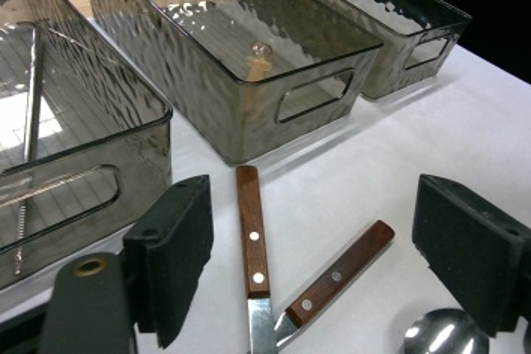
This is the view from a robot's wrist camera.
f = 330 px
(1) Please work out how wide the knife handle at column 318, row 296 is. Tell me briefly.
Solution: Something like 1.4 cm.
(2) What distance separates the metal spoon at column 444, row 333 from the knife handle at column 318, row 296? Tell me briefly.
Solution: About 7.1 cm apart.
